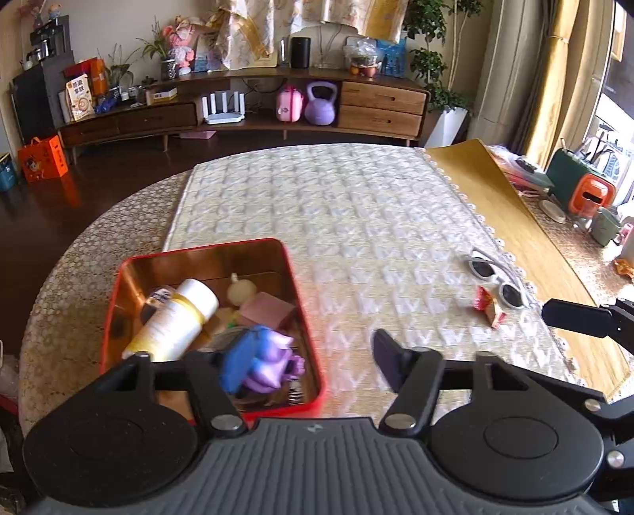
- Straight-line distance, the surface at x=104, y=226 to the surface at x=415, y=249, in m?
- Around 0.506 meters, point to point.
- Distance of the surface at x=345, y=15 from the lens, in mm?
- The camera is 1235 millimeters from the surface at x=345, y=15.
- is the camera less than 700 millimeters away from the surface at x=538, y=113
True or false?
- False.
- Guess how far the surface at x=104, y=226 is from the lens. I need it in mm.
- I'd say 415 millimeters.
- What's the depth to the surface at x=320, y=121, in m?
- Approximately 1.579 meters.
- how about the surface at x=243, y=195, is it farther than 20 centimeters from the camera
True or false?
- True.
